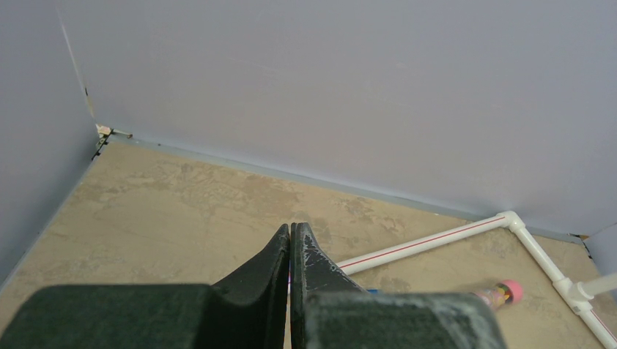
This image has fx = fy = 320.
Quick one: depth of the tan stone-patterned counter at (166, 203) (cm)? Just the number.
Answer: 54.3
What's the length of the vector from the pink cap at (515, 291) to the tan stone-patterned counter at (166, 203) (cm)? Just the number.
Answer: 64.8
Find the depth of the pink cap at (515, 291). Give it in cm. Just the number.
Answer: 56.7
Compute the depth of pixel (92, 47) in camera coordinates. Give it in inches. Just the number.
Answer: 18.9
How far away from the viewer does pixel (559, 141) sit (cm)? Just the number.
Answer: 54.6
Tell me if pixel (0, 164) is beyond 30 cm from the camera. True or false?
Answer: true
